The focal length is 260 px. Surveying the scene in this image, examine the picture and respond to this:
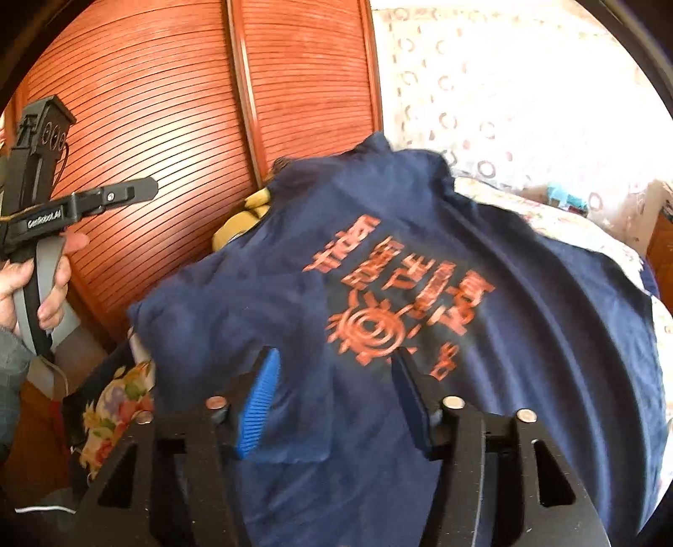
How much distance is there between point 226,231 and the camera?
2.132 feet

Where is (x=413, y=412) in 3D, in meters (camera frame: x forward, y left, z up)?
(0.082, -0.028, -0.044)

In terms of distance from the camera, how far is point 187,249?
28.42 inches

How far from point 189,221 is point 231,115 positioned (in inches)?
14.00

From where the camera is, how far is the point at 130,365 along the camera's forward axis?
0.494 m

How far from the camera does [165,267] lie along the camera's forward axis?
0.683 metres

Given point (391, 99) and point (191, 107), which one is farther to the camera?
point (391, 99)

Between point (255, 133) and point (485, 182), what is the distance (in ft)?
5.467

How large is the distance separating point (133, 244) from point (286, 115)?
65.6 centimetres

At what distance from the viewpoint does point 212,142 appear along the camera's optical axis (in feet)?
2.056

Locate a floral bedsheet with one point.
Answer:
[109,404]

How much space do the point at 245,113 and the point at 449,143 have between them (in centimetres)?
158.7

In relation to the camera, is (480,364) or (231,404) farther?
(480,364)

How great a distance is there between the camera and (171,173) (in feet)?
1.897

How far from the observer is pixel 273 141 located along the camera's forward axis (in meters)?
0.777

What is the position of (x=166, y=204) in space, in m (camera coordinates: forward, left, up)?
(0.608, 0.488, 0.241)

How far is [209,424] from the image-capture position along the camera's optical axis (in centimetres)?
6.3

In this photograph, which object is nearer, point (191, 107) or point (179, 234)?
point (191, 107)
